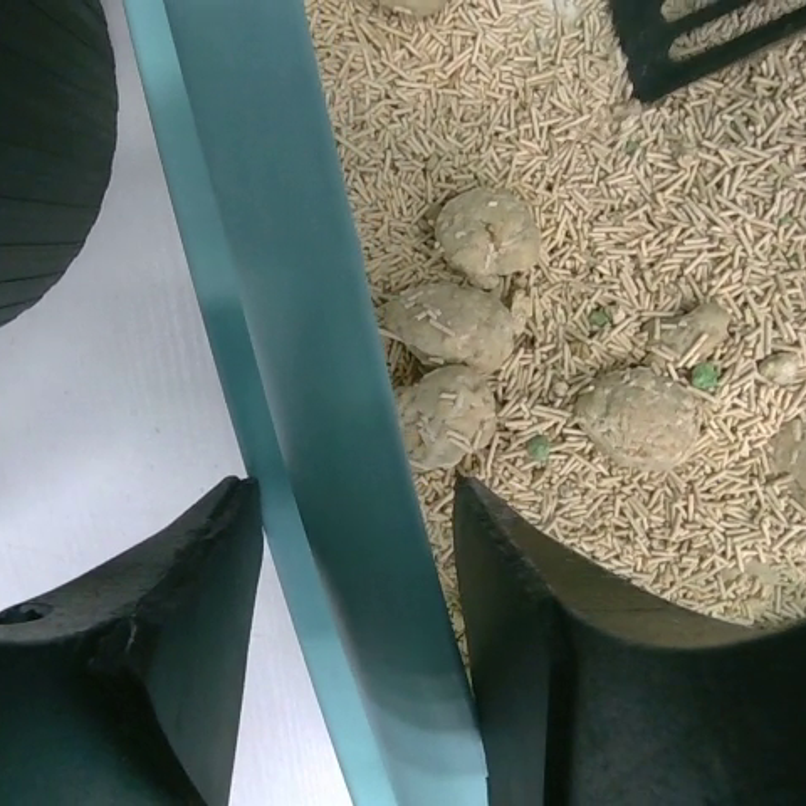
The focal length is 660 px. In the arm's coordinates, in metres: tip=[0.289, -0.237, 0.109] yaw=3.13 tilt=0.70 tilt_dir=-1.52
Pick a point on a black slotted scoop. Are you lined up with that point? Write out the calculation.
Black slotted scoop: at (647, 34)
Spot straight below the gripper: (359, 489)
Offset right in the picture ≈ 0.083 m
Offset up in the picture ≈ 0.121 m
Picture right, in the arm's axes = (cos(yaw), sin(yaw)) = (cos(3.13), sin(3.13)) = (-1.000, 0.012)
Picture up, in the arm's axes = (-sin(yaw), cos(yaw)) = (-0.012, -1.000)
Move = offset right × picture right + offset up × picture up = 0.083 × (-1.000, 0.012) + 0.121 × (-0.012, -1.000) = (-0.084, -0.120) m
Goal = tip + move = (0.289, -0.237) + (-0.084, -0.120) = (0.205, -0.357) m
Distance to move = √((-0.084)² + (-0.120)²) = 0.146 m
Lined up (within 0.02 m)? 0.146 ≥ 0.02, so no
